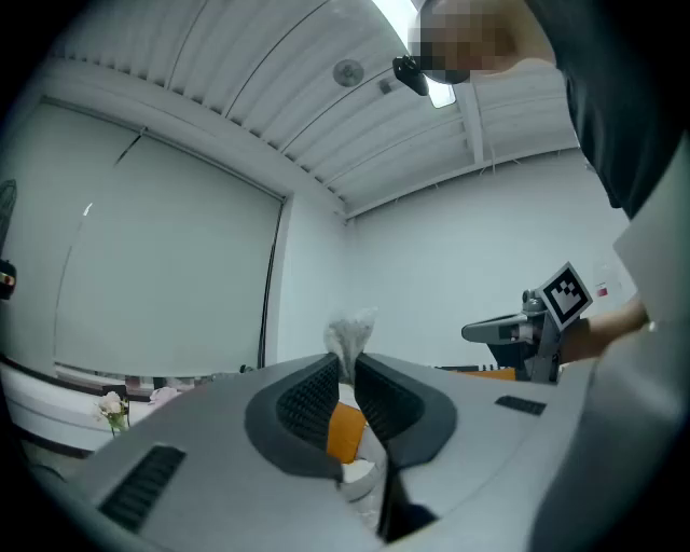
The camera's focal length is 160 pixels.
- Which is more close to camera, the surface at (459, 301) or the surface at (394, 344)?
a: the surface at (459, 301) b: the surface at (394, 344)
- a
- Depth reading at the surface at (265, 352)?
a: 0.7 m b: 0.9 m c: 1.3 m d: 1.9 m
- c
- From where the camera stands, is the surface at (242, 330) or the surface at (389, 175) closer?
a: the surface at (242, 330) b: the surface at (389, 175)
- a
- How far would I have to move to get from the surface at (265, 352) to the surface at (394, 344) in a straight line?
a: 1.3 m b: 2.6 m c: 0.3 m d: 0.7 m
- a
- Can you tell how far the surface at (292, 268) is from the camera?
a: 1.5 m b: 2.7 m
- a
